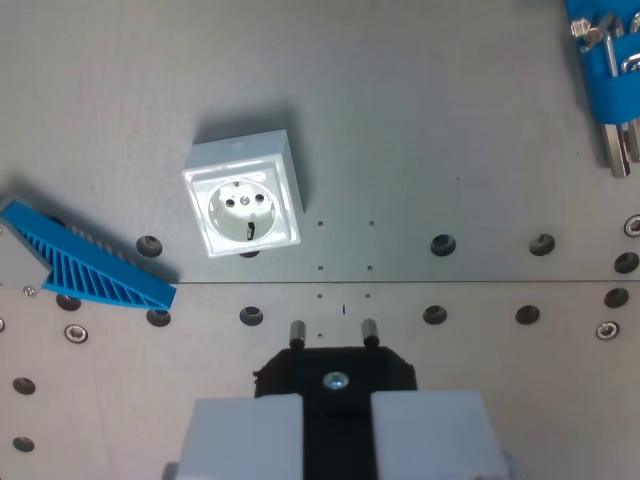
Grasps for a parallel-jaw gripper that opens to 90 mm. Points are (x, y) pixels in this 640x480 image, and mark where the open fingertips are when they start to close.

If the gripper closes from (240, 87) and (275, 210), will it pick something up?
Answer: No

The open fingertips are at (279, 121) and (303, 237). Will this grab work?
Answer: Yes

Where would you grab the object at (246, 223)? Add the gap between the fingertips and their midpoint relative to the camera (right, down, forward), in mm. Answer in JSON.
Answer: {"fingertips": [[185, 200], [310, 179]], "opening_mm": 83, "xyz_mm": [-48, -36, 391]}

